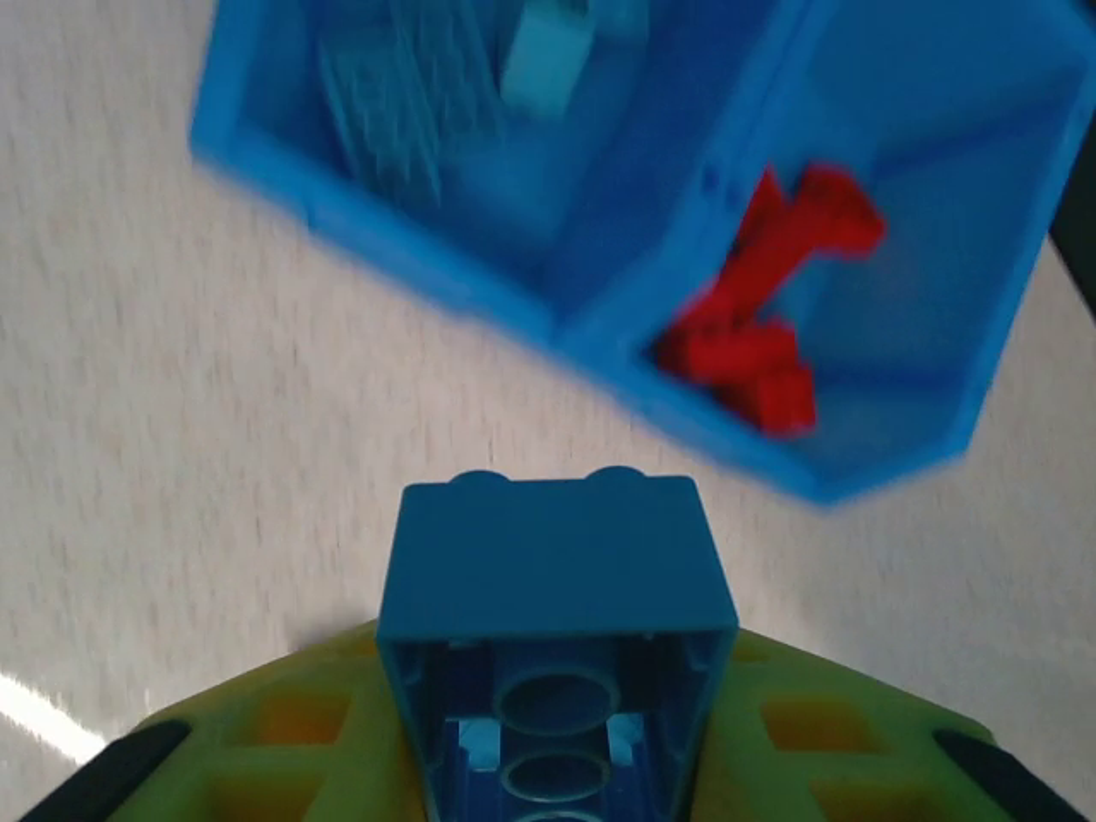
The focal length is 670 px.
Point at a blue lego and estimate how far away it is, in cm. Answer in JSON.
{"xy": [557, 625], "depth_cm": 5.9}
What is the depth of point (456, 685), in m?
0.072
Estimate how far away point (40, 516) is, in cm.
24.5
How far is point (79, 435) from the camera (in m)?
0.249
